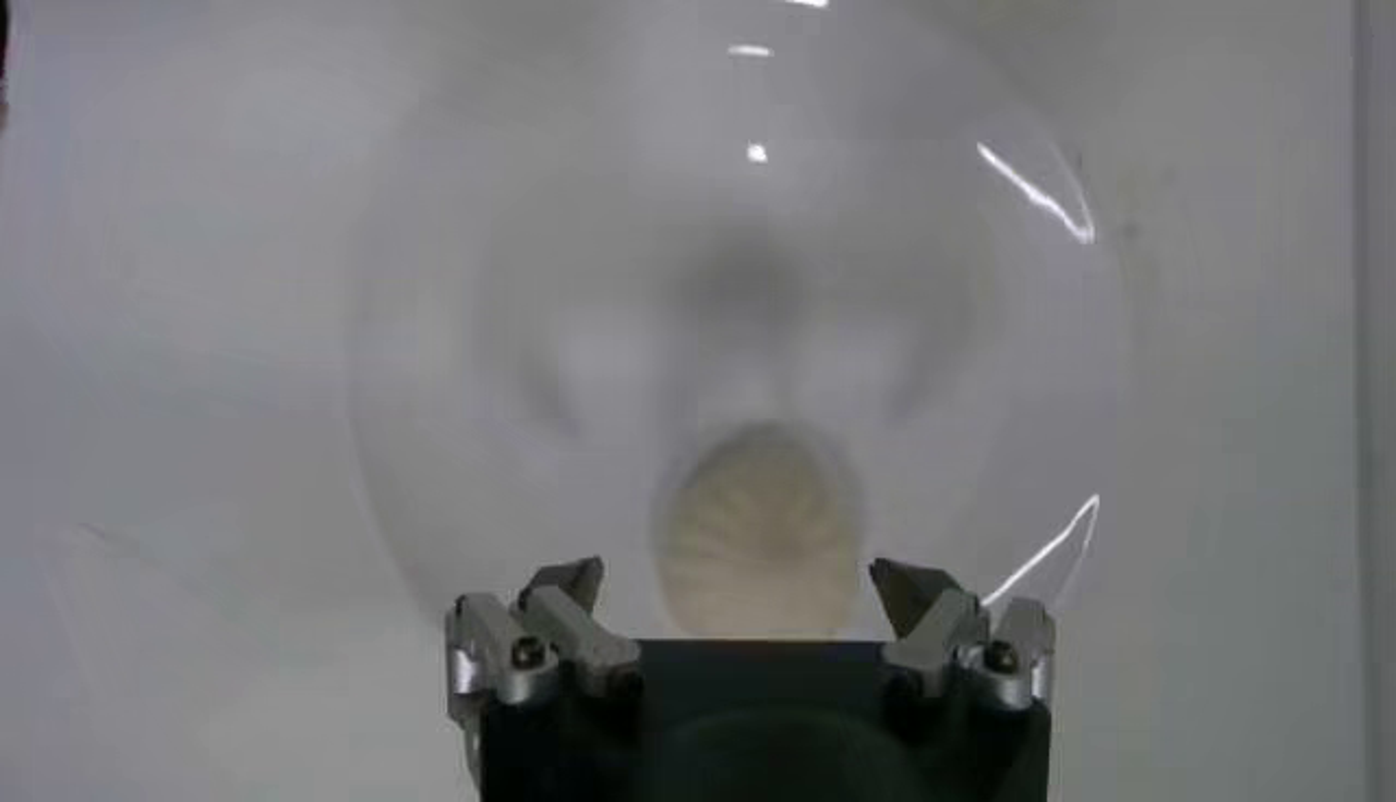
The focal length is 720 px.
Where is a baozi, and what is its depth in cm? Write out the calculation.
Location: (760, 530)
Edges: (653, 531), (862, 531)
Span in the image = 862 − 653 = 209 px
Actual span ≈ 9.0 cm
Depth = focal length × actual span / span in the image = 720 × 9.0 / 209 = 31.0 cm
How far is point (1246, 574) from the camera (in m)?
0.332
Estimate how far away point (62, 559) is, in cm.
26.9
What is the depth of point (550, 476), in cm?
29.0
